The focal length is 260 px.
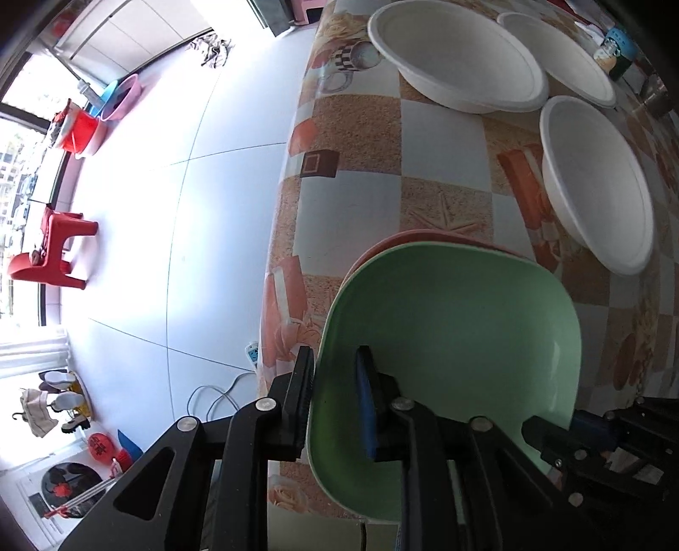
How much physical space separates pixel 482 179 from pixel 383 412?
0.535 feet

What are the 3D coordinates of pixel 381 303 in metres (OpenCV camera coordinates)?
(0.022, 0.007, 0.121)

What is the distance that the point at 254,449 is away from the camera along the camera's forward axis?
55 mm

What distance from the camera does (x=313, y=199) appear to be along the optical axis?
6.46 inches

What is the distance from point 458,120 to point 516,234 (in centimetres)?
9.5

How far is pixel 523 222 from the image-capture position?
5.74 inches

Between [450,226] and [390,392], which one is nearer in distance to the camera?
[390,392]

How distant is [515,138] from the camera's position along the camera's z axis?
0.14 metres

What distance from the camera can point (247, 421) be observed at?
6.6cm

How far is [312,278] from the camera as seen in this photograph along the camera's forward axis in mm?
164

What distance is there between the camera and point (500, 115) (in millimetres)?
145

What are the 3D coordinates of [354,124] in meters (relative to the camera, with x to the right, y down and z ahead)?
(0.015, -0.117, 0.159)

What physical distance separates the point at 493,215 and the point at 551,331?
0.283 feet

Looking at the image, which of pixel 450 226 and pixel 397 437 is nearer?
pixel 397 437

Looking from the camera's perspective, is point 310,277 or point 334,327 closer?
point 334,327

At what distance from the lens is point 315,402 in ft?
0.36

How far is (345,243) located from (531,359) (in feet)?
0.44

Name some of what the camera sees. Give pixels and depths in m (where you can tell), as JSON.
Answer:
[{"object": "pink plate", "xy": [382, 246]}, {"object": "table", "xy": [352, 204], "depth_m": 0.161}]
